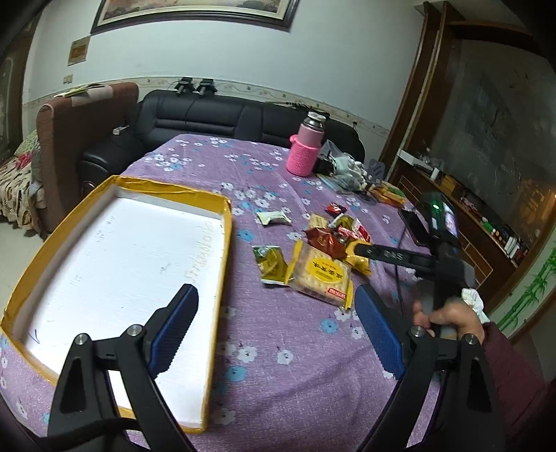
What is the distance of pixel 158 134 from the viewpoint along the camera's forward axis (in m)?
1.233

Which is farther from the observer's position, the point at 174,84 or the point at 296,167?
the point at 174,84

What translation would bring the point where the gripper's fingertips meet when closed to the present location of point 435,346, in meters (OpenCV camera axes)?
(0.064, 0.012, -0.073)

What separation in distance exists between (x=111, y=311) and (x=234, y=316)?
5.47 inches

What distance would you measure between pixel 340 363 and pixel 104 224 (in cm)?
36.8

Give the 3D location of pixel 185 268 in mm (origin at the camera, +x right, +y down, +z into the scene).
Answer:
(-113, 48, 246)

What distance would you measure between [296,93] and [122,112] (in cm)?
138.8

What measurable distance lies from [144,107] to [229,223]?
1534 mm

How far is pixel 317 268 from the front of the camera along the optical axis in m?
0.279

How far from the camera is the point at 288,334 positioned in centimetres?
21.8

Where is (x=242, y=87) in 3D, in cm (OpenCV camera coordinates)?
(-26.0, -111.3, 140.3)

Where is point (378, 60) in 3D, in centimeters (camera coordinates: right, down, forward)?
(91.6, -149.7, 128.4)

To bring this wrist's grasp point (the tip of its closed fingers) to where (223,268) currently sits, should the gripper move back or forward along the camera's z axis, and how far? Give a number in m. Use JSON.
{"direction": "forward", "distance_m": 0.086}

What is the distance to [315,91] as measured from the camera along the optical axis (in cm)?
147.4

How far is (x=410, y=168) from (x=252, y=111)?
1192mm

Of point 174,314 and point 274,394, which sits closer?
point 174,314

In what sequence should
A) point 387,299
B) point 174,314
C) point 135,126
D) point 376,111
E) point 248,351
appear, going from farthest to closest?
point 376,111
point 135,126
point 387,299
point 248,351
point 174,314

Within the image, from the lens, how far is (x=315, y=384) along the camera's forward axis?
6.77 inches

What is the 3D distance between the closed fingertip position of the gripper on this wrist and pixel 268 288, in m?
0.140

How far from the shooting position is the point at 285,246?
0.340 metres

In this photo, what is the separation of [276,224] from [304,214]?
7.9 centimetres

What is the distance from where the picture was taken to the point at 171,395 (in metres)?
0.126

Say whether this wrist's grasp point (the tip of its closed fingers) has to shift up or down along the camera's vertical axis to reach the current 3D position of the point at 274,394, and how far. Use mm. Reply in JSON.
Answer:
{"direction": "down", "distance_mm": 119}

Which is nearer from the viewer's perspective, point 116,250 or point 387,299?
point 116,250

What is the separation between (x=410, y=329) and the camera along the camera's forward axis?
0.232 feet

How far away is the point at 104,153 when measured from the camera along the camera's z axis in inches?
35.13

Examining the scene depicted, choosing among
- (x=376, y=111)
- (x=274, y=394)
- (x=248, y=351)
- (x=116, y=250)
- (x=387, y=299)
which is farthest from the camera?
(x=376, y=111)
